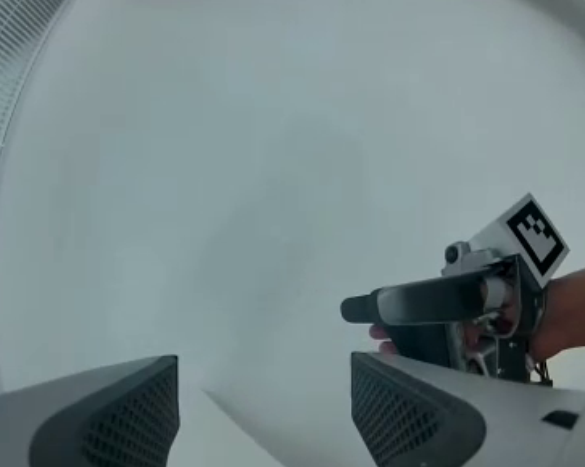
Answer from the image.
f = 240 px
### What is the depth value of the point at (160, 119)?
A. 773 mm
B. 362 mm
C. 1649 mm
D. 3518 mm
A.

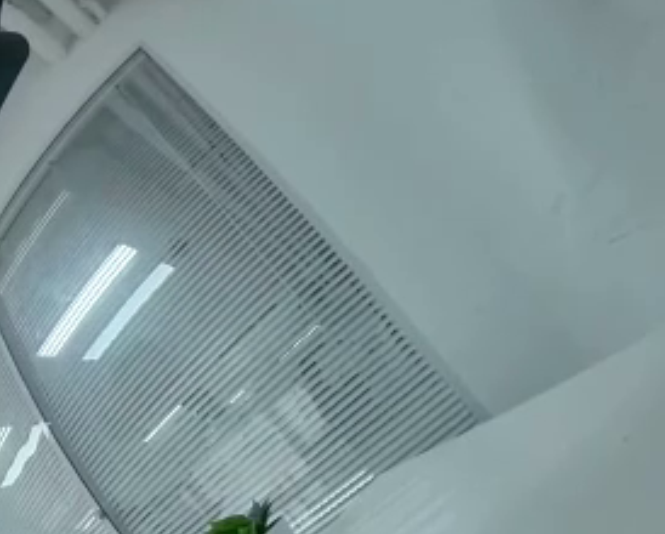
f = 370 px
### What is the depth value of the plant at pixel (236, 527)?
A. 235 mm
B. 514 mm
B.

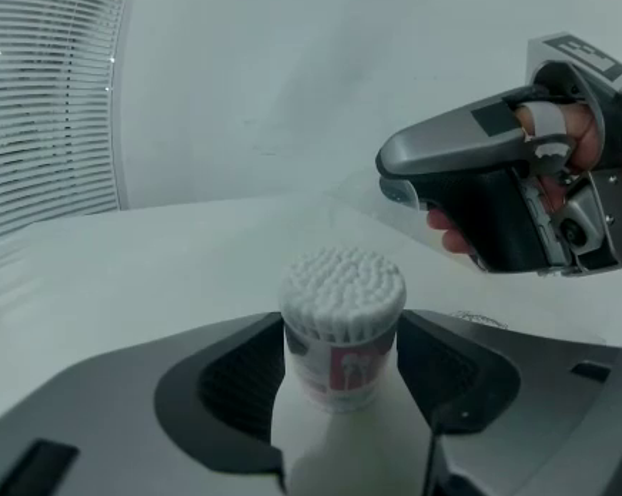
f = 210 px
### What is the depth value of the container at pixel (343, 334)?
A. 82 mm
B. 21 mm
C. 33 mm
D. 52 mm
A.

